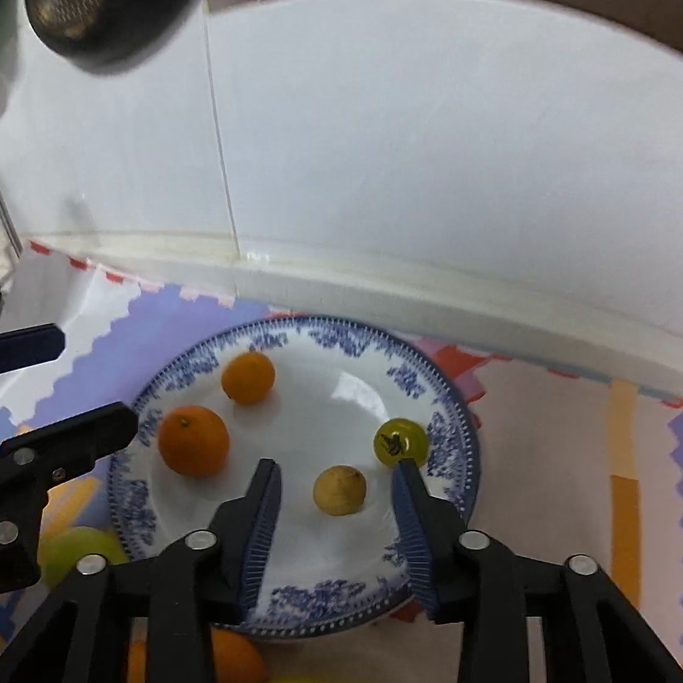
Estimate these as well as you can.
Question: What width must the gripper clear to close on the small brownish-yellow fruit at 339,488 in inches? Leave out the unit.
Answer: 1.0

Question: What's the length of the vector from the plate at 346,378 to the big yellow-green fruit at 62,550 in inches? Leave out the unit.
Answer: 7.9

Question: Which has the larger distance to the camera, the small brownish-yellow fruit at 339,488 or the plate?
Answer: plate

